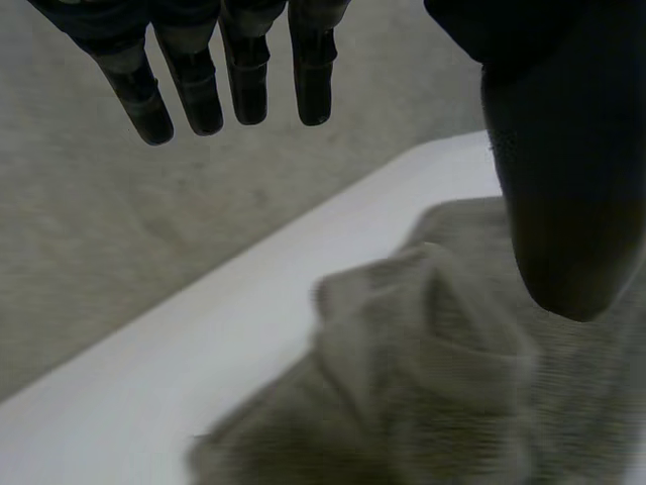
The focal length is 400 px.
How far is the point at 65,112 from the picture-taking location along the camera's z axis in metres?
0.54

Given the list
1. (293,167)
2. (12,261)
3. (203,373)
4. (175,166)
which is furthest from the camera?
(293,167)

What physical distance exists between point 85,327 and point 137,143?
0.28m

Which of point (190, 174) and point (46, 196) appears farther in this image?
point (190, 174)

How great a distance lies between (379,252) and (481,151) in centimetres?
38.5

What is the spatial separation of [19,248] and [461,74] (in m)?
1.03

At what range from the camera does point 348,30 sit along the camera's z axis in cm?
81.5

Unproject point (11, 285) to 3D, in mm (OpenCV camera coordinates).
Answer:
(-411, 52, 517)

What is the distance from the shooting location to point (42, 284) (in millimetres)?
536

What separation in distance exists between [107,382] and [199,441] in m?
0.21

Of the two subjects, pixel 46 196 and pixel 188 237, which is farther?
pixel 188 237

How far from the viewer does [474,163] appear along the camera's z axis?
0.70 meters

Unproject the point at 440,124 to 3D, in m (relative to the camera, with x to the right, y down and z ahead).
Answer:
(0.295, -0.306, 0.999)

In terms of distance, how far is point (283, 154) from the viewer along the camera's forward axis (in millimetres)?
743

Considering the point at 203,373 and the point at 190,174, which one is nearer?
the point at 203,373

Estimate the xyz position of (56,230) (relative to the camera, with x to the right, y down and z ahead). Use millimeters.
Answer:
(-370, -21, 543)

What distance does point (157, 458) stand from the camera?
1.008 feet

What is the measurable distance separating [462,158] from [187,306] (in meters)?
0.55

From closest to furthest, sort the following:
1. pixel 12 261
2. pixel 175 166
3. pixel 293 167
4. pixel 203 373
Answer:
pixel 203 373, pixel 12 261, pixel 175 166, pixel 293 167

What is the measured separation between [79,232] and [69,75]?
0.22m

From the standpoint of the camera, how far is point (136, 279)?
606mm

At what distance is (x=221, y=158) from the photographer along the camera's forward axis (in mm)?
675

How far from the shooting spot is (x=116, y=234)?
58.7 centimetres
